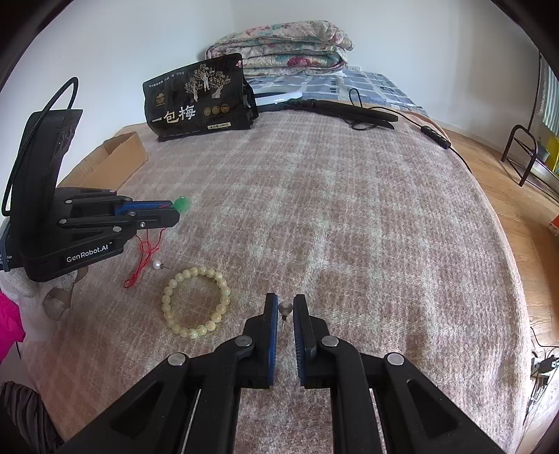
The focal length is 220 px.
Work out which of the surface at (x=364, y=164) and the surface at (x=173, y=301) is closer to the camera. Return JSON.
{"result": "surface at (x=173, y=301)"}
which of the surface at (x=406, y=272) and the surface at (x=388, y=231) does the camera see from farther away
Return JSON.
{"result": "surface at (x=388, y=231)"}
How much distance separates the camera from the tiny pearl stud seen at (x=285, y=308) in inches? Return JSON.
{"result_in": 5}
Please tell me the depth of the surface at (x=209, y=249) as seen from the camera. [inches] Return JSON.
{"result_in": 7}
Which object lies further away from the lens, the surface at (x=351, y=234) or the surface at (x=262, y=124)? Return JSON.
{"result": "surface at (x=262, y=124)"}
